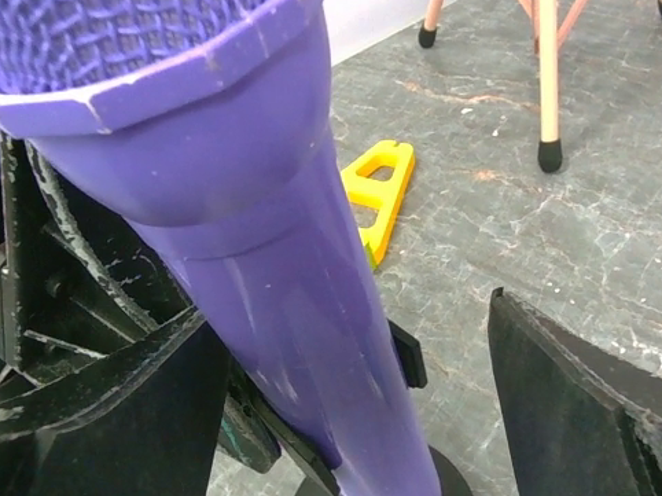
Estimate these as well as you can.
Suppose the mic at (128, 18) got nudged directly toward the yellow block at (375, 194). Would it move to the right or left in the image?
=> right
Which side of the mic at (128, 18) needs a block so the yellow block at (375, 194) can't slide sideways into it, right or left, from the camera's view?
=> right
Suppose the arm on whichever side of the frame is closer handles the stand at (541, 0). Is that the right-side arm?
=> yes
If they were matching objects, which would take up fewer pixels in this wrist-camera shot, the mic at (128, 18) or the yellow block at (375, 194)?
=> the yellow block
